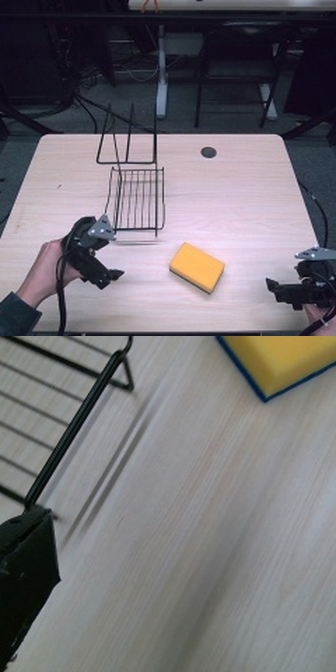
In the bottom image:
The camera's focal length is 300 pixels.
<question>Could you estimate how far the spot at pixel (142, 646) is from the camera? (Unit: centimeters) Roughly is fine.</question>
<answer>18</answer>
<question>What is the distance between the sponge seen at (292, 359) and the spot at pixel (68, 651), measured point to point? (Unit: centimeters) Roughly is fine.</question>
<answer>23</answer>
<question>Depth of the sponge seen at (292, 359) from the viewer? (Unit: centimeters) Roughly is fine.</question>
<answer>18</answer>
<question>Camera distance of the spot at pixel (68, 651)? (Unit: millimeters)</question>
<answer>186</answer>
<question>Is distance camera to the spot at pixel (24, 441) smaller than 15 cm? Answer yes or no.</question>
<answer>No.</answer>
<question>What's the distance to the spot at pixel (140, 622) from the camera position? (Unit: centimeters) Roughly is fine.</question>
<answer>19</answer>
